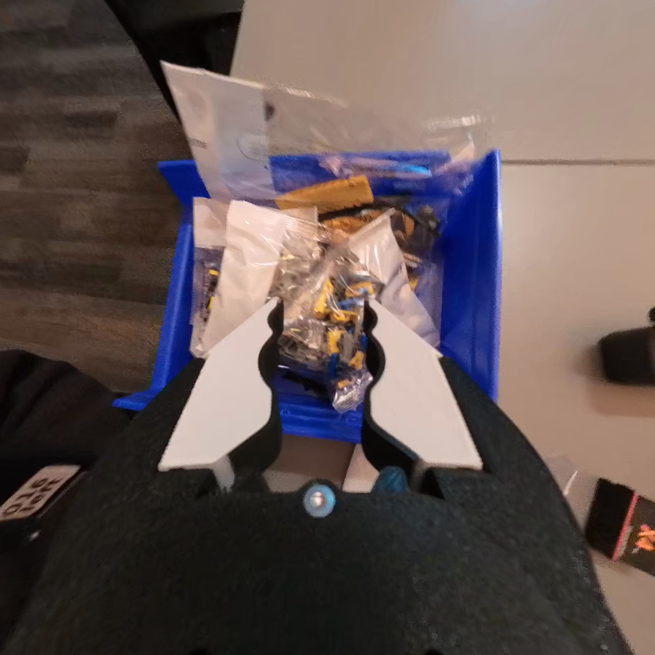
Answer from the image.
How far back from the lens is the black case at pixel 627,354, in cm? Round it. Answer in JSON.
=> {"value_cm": 23}
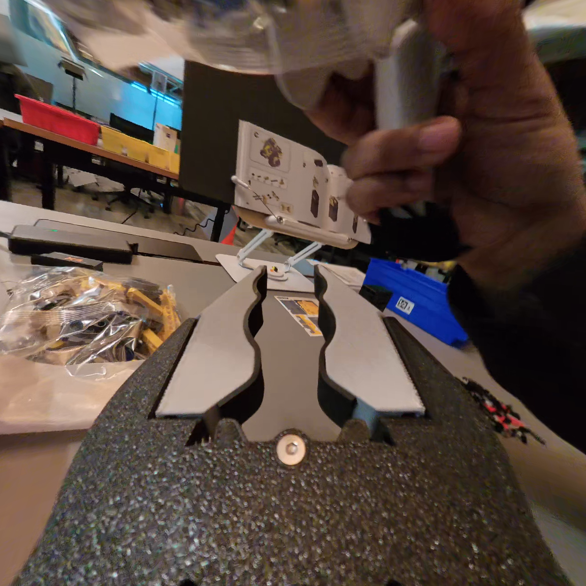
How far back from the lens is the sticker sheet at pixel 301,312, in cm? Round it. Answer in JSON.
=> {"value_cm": 46}
